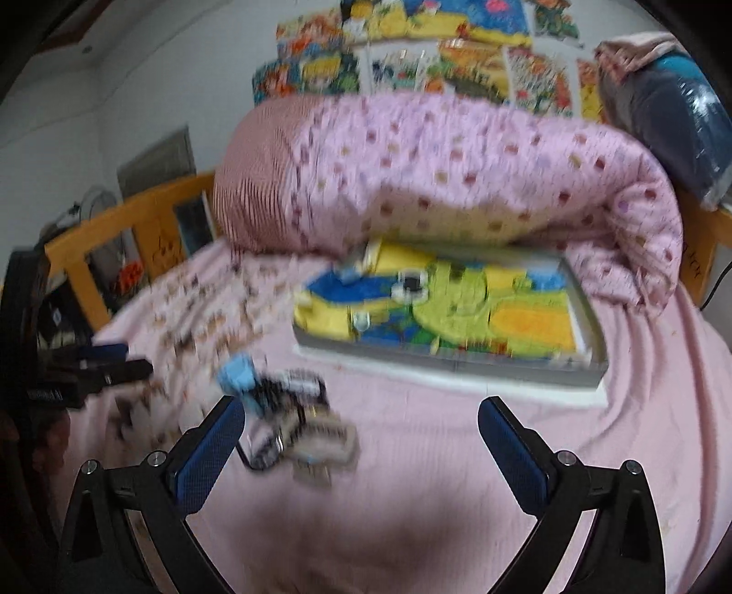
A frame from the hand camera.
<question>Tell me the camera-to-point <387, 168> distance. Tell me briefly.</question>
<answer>Point <387, 168> appears at a camera distance of 36.8 centimeters.</answer>
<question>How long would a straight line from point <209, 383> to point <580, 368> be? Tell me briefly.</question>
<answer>Taking depth into account, point <209, 383> and point <580, 368> are 39.5 centimeters apart.</answer>
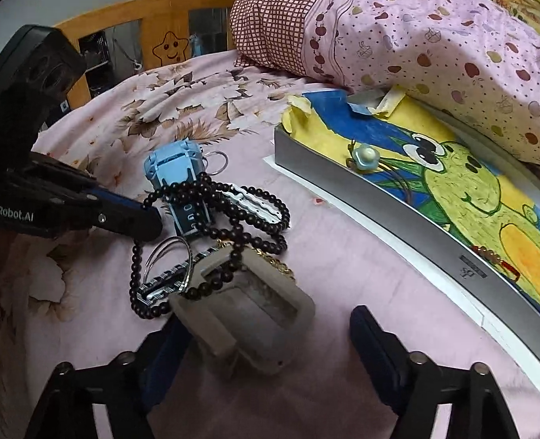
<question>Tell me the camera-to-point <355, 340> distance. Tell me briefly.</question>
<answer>Point <355, 340> appears at a camera distance of 10.0 centimeters.</answer>
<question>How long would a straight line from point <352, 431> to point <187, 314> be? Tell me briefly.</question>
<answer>Taking depth into account, point <352, 431> and point <187, 314> are 9.5 centimeters apart.</answer>
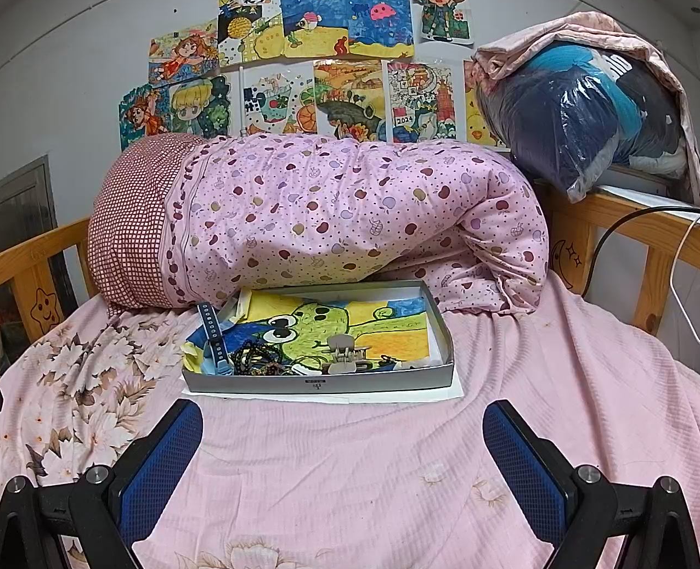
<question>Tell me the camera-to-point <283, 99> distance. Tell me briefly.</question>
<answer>Point <283, 99> appears at a camera distance of 111.1 centimeters.</answer>
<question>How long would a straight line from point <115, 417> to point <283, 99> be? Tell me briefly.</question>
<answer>Taking depth into account, point <115, 417> and point <283, 99> are 116.2 centimeters apart.</answer>
